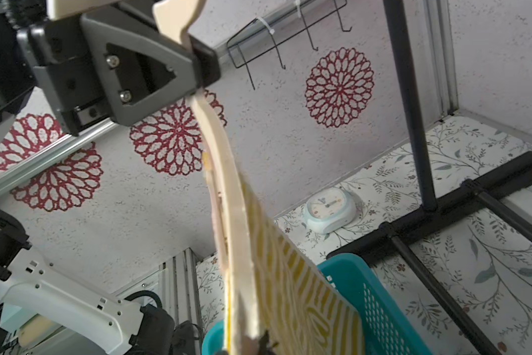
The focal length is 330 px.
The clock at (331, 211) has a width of 11 centimeters.
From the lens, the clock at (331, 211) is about 70 centimeters away.
